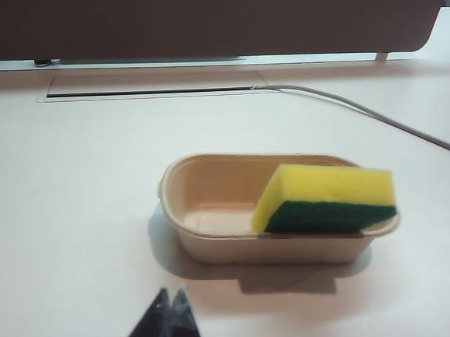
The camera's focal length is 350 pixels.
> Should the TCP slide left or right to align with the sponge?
right
